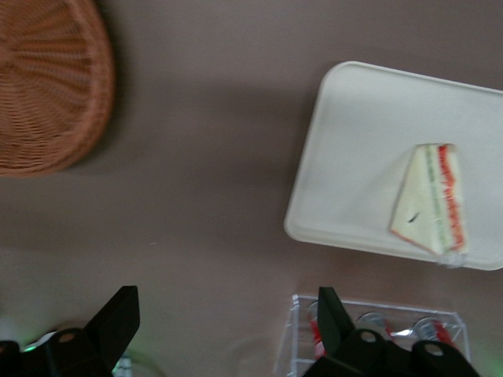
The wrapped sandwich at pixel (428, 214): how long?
141 millimeters
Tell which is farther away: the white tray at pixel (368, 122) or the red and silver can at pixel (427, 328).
the red and silver can
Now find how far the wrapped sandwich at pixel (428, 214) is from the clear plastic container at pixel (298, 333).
358 millimeters
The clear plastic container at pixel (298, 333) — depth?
598 millimeters
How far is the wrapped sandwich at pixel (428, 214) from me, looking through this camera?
377 millimeters
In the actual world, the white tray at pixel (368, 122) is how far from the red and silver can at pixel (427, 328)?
430 millimeters
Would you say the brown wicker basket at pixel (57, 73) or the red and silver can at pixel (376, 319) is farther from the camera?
the red and silver can
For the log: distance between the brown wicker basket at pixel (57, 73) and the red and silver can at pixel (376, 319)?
636 millimeters
